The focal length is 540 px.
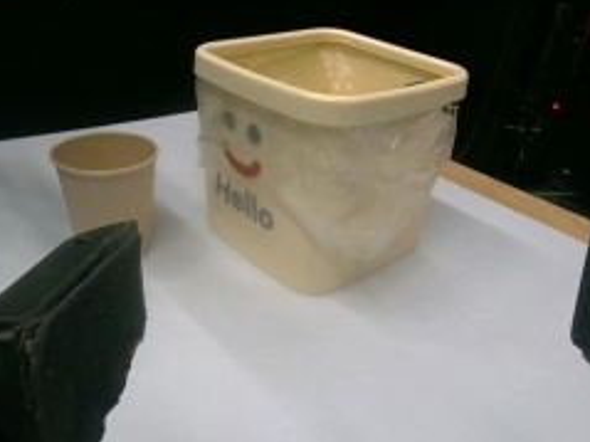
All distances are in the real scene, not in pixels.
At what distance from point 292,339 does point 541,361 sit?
16.2cm

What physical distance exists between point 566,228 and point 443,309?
0.787ft

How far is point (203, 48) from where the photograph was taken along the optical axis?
1.300 feet

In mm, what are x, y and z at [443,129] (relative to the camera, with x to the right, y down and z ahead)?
(107, -66, 387)

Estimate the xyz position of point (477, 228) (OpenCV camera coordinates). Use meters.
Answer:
(0.170, 0.007, 0.495)

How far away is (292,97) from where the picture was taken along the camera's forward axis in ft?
1.045

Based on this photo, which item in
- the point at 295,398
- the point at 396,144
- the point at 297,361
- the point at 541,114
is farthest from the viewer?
the point at 541,114

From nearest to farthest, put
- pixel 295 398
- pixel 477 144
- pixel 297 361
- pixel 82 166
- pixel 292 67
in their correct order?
pixel 295 398 → pixel 297 361 → pixel 82 166 → pixel 292 67 → pixel 477 144

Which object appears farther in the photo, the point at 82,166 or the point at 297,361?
the point at 82,166

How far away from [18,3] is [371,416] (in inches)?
41.59

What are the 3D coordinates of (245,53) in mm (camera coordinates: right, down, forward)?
(-39, -132, 425)

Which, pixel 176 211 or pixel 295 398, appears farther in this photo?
pixel 176 211

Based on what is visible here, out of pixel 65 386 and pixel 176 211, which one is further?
pixel 176 211

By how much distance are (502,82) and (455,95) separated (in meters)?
1.416

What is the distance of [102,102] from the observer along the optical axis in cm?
116.1

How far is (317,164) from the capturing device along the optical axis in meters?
0.334

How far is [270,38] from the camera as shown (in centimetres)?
43.9

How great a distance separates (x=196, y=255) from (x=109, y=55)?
34.05 inches

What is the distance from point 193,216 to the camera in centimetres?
47.4

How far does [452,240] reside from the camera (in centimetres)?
47.1

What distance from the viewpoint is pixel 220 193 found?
1.372ft

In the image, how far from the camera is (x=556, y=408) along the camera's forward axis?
30.9 cm

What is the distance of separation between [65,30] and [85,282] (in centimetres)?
114.3
